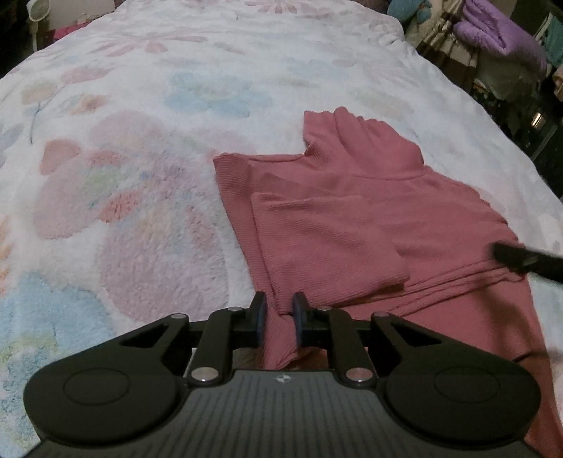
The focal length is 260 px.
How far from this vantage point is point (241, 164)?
20.7 centimetres

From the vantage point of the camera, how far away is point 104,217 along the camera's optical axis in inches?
6.58

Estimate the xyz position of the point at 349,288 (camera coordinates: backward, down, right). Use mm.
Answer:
(-162, 33, 43)

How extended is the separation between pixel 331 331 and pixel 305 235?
0.335ft

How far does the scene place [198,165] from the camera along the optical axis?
221 mm

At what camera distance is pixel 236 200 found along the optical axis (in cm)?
19.5

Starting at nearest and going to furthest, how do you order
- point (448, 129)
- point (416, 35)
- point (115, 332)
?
point (115, 332) < point (448, 129) < point (416, 35)

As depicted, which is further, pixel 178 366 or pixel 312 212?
pixel 312 212

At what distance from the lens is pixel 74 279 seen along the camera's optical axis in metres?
0.138

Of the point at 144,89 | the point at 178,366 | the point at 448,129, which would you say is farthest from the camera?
the point at 448,129

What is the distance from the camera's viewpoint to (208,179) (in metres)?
0.216

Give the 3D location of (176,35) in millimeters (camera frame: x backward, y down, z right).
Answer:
(-509, -536, -283)

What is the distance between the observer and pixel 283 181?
22.4 centimetres

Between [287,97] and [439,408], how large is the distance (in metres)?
0.409

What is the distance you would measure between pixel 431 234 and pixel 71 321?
0.301 metres

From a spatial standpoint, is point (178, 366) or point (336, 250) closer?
point (178, 366)

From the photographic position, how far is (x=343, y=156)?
0.912 ft

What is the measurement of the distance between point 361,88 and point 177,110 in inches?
14.43

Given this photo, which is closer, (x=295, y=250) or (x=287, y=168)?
(x=295, y=250)

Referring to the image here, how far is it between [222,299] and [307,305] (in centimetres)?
6.4

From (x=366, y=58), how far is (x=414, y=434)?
894mm

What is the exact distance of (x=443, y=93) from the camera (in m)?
0.675

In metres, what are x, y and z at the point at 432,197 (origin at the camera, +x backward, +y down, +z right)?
(-0.258, -0.043, 0.168)
